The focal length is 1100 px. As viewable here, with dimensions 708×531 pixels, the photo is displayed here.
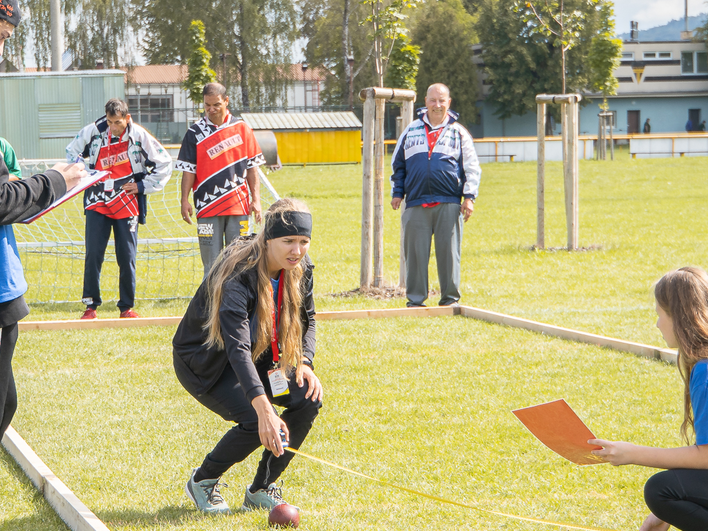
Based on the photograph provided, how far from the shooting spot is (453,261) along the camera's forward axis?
10.6 meters

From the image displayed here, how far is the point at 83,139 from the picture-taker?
10.7m

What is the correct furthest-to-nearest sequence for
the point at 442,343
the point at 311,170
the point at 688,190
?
the point at 311,170 > the point at 688,190 > the point at 442,343

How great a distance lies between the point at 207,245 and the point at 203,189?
1.89ft

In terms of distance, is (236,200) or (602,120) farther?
(602,120)

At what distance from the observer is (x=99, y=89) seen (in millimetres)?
30489

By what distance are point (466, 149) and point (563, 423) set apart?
23.0 feet

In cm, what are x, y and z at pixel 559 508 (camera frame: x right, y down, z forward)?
(91, 108, 487)

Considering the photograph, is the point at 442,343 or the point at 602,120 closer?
the point at 442,343

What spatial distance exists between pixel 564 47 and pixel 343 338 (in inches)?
381

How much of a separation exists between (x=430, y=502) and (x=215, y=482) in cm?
98

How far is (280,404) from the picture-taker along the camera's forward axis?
191 inches

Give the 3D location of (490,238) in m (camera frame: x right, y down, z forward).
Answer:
(2.16, -0.43, 17.57)

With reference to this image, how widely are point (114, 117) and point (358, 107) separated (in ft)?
181

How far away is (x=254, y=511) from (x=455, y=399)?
2.35 meters

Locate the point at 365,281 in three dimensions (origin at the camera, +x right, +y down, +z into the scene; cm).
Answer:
(12, 17, 1193)

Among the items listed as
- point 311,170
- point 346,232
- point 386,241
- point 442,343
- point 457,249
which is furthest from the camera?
point 311,170

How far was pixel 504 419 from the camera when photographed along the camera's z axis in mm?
6427

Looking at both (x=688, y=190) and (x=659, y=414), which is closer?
(x=659, y=414)

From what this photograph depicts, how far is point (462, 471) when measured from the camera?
17.8ft

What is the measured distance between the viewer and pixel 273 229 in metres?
4.60

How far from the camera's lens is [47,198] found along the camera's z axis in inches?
145

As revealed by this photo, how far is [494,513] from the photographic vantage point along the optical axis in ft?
15.7
